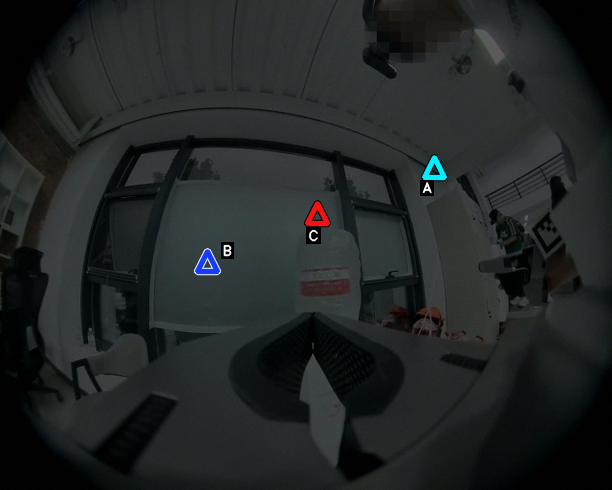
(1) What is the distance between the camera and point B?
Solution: About 945 millimetres.
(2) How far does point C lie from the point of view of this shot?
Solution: Somewhere near 1308 millimetres.
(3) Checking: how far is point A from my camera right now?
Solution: About 1782 millimetres.
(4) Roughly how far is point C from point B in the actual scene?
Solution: I'd say 1002 millimetres.
